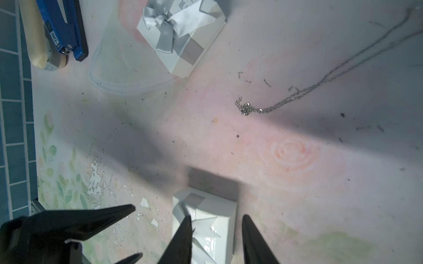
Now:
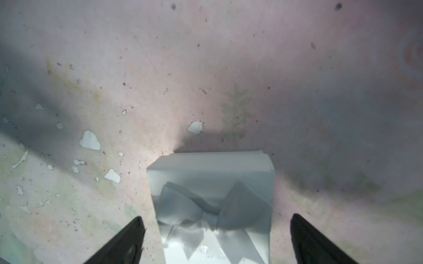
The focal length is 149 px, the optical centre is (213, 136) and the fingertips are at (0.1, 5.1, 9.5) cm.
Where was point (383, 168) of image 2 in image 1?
[293, 218]
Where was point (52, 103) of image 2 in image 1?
[129, 184]
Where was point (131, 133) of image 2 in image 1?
[161, 198]
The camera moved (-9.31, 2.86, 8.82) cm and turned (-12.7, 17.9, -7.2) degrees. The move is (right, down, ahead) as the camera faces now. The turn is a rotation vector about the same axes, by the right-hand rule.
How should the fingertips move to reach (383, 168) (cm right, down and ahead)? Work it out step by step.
Match in image 1: (293, 218)
Lens distortion: small
Without the rotation = (293, 218) rotated by (12.7, -17.9, 7.2) degrees = (229, 179)
Parallax in x = 229 - 383 = -154 px
Pixels from centre = 229 - 213 = 16 px
Depth = (focal length * move right - pixels from centre * move ahead) / parallax = (149 * (-9.31) - 16 * 8.82) / (-154) = (-1387.19 - 141.12) / (-154) = -1528.31 / (-154) = 9.9 cm
Right of the camera = (x - centre x) * depth / focal length = (383 - 213) * 9.9 / 149 = 11.3 cm
Down from the camera = (y - centre y) * depth / focal length = (168 - 136) * 9.9 / 149 = 2.1 cm
From the fingertips = (right, down, depth) - fingertips = (11.3, 2.1, 9.9) - (0.1, 5.1, 9.5) = (11.2, -3.0, 0.4) cm
If I closed now, would that point be between the fingertips? no
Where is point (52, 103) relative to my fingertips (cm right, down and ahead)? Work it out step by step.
Match in image 1: (129, 184)
Lens distortion: small, but non-square pixels can throw off triangulation
Depth by eye ≈ 13.1 cm
Right of the camera = (x - centre x) * depth / focal length = (52 - 213) * 13.1 / 149 = -14.2 cm
Down from the camera = (y - centre y) * depth / focal length = (103 - 136) * 13.1 / 149 = -2.9 cm
From the fingertips = (right, down, depth) - fingertips = (-14.2, -2.9, 13.1) - (0.1, 5.1, 9.5) = (-14.3, -8.0, 3.6) cm
If I closed now, would that point be between the fingertips? no
